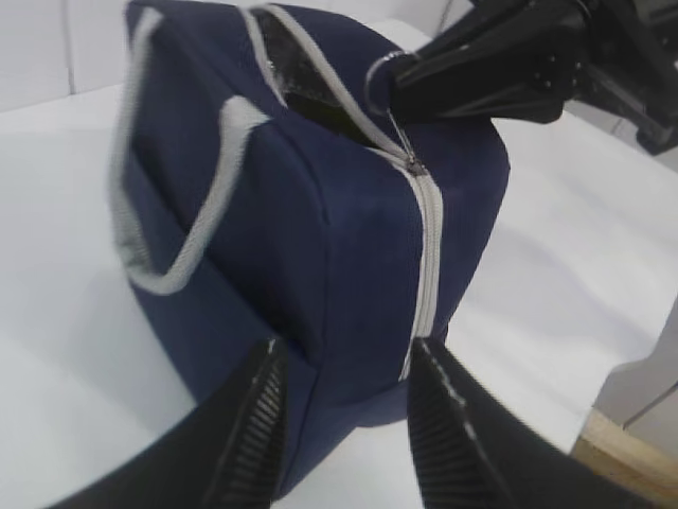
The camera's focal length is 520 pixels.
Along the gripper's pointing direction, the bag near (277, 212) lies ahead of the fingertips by 10 centimeters.
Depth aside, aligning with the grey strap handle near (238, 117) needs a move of 4 centimeters left and 5 centimeters up.
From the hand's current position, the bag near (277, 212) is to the left.
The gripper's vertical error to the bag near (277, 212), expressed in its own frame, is 1 centimeter up.
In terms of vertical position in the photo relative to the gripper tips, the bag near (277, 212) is further up.
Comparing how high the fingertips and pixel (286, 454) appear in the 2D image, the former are higher.
